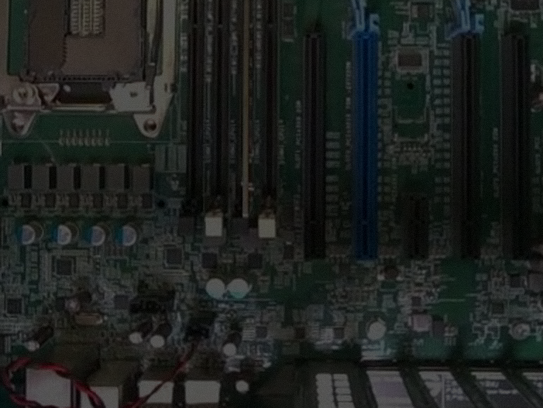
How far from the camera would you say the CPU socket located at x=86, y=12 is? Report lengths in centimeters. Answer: 22.9 centimetres
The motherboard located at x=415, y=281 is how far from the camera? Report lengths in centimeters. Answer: 23.1 centimetres
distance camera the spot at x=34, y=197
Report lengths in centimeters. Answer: 23.7 centimetres
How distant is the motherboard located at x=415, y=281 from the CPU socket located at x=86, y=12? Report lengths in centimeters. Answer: 17.8 centimetres
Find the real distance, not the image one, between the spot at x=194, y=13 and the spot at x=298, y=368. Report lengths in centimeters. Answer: 15.0 centimetres
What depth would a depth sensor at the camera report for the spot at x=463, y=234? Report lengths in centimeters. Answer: 22.2 centimetres
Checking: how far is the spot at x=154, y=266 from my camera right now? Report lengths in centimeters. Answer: 23.7 centimetres
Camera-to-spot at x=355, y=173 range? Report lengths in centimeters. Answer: 22.4 centimetres
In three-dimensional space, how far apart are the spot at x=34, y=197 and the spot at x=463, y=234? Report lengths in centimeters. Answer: 17.8 centimetres
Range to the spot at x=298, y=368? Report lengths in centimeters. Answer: 23.1 centimetres
